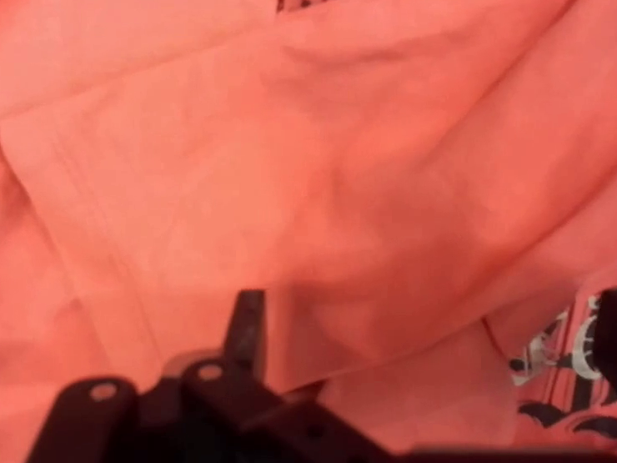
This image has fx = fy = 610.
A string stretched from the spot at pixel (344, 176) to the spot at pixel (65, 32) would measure 9.5 cm.
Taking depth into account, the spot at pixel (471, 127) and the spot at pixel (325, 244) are 5.6 cm apart.
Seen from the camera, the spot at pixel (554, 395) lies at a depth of 21.0 cm.
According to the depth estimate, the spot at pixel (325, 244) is 19.1 cm from the camera.
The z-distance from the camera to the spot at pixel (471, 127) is 17.0 cm.
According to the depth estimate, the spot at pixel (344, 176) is 19.0 cm from the camera.
